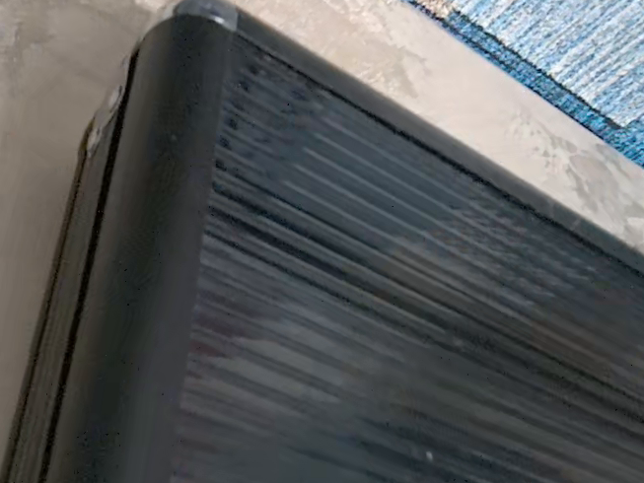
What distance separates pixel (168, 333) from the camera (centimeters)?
9.7 centimeters

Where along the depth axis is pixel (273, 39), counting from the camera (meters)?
0.155 meters

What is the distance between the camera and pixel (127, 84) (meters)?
0.132 meters

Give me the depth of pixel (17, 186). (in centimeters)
16.0 centimeters

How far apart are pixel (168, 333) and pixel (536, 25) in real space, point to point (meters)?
0.350 meters

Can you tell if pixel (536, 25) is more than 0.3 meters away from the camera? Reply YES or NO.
YES

